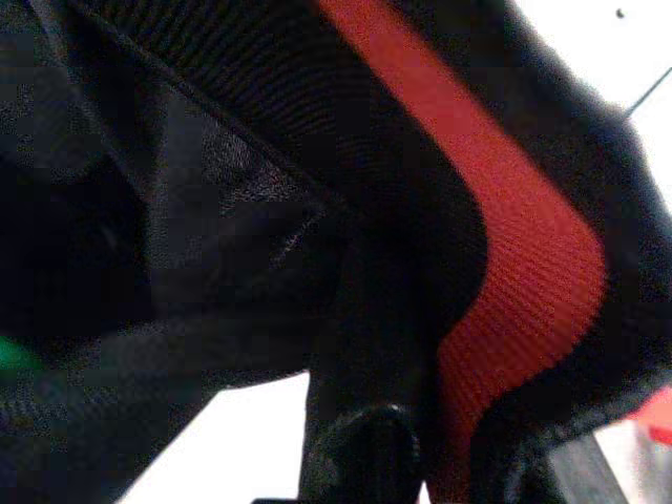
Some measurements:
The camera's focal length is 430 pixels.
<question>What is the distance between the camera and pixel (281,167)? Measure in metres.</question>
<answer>0.084 m.</answer>
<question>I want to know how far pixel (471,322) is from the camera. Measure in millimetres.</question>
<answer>58 mm.</answer>
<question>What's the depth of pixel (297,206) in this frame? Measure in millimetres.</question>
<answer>104 mm.</answer>
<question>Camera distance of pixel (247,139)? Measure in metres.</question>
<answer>0.081 m.</answer>
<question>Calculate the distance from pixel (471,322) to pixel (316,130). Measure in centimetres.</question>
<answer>4.1 cm.</answer>
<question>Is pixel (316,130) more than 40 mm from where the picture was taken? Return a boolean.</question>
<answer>True</answer>
